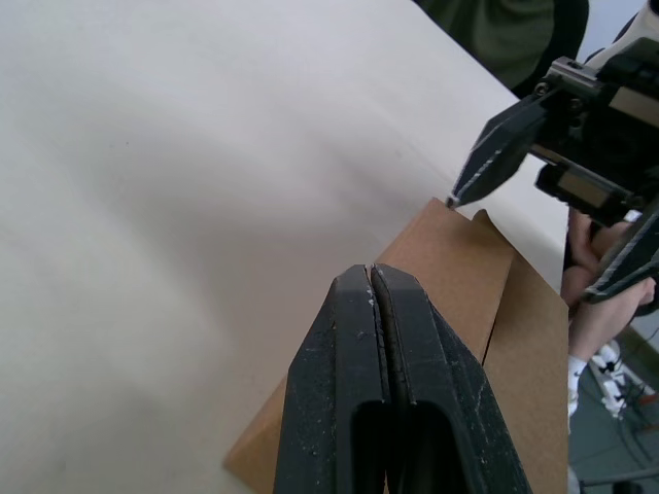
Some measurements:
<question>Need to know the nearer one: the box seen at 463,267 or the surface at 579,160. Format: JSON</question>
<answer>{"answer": "box seen at 463,267"}</answer>
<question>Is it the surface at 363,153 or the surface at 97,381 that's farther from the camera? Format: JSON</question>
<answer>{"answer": "surface at 363,153"}</answer>
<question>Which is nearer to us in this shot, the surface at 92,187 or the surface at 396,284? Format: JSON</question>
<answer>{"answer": "surface at 396,284"}</answer>
